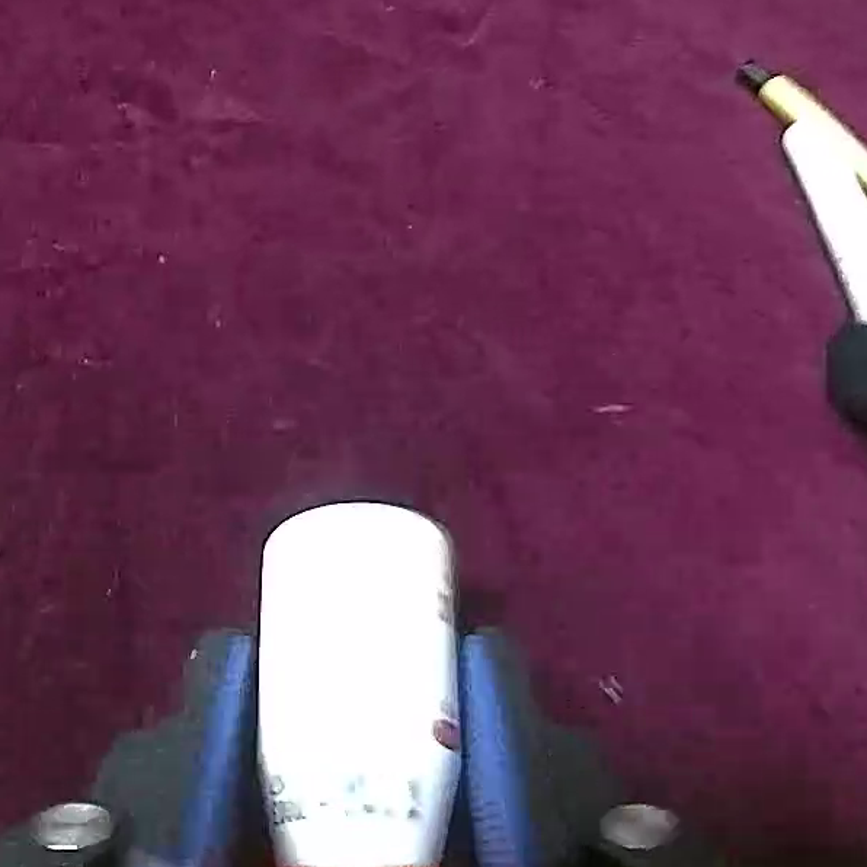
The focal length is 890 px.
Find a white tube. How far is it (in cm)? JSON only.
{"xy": [355, 653], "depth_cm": 10.6}
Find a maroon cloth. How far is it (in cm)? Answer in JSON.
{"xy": [274, 160], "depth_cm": 19.7}
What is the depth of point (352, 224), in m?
0.19
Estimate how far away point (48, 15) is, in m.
0.23
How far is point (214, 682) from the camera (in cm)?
10.4
